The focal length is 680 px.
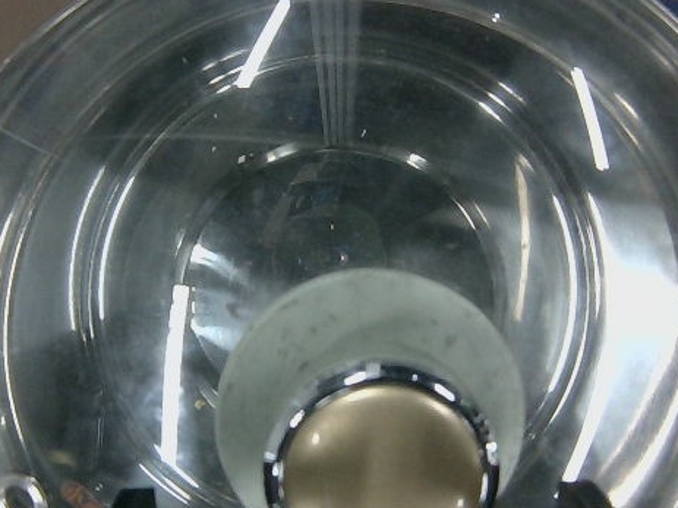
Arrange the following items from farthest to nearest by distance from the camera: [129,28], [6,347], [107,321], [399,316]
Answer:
[107,321] → [6,347] → [129,28] → [399,316]

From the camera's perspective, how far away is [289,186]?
26.9 centimetres

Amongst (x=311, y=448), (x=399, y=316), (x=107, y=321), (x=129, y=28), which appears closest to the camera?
(x=311, y=448)

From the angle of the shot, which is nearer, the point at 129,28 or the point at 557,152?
the point at 129,28

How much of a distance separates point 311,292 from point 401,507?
0.156 ft

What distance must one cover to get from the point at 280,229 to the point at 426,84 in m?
0.080

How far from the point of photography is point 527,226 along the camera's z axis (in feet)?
0.863

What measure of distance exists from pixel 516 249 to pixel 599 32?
0.108m

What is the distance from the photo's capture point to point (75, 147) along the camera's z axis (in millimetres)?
191

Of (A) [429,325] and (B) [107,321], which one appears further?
(B) [107,321]

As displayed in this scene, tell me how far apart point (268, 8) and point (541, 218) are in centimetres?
13.2

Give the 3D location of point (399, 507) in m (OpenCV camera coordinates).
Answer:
(0.011, 0.047, 0.126)

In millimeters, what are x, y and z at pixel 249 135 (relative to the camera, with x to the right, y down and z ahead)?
(-34, -45, 258)

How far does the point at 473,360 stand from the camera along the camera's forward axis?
149 millimetres

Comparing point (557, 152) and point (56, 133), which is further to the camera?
point (557, 152)

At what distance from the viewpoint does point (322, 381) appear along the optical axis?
0.128m

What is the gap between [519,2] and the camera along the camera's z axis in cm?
17.8

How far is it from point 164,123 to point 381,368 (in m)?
0.146

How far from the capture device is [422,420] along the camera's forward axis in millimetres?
125

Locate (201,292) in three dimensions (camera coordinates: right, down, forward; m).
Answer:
(-0.056, 0.016, 0.275)

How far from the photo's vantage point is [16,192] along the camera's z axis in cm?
18.2

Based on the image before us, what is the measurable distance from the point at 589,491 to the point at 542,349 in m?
0.137

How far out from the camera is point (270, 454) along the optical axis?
12.8 centimetres
